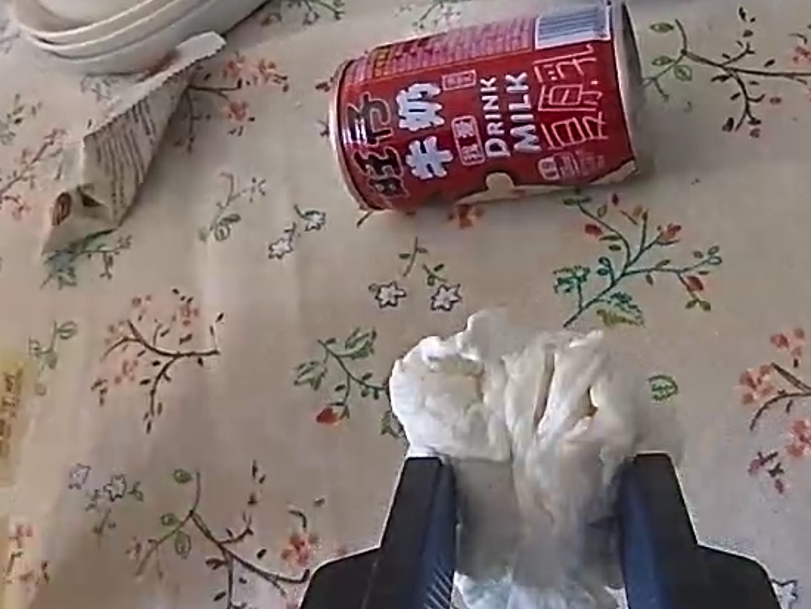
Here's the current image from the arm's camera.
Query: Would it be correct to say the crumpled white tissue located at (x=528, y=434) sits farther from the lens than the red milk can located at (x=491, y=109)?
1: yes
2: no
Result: 2
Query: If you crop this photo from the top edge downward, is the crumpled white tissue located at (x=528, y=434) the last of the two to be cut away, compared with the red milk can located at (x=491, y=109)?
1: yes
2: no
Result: 1
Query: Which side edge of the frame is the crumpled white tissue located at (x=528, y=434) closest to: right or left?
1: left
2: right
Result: 2
